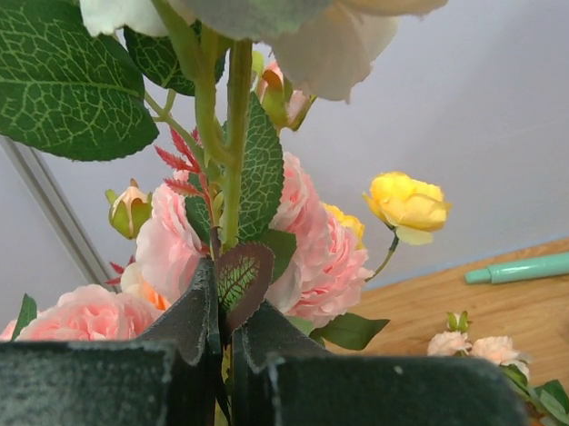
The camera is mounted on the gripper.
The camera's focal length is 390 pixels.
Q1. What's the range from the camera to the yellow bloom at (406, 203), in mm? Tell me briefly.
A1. The estimated depth of the yellow bloom at (406, 203) from the camera is 257 mm.

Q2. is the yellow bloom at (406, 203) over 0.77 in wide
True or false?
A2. true

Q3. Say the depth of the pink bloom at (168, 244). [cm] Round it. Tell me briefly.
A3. In this image, the depth of the pink bloom at (168, 244) is roughly 15 cm.

